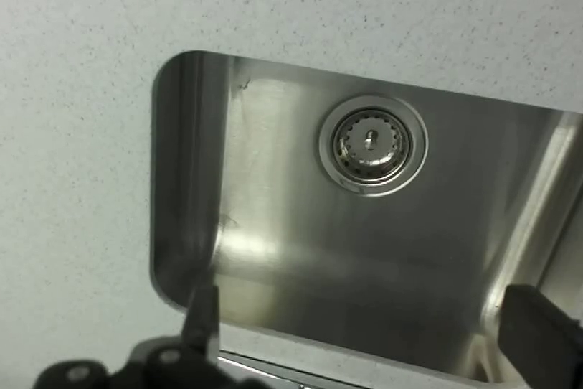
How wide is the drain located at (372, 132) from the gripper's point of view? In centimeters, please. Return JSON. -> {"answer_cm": 11.4}
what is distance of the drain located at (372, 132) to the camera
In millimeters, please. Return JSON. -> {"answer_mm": 579}
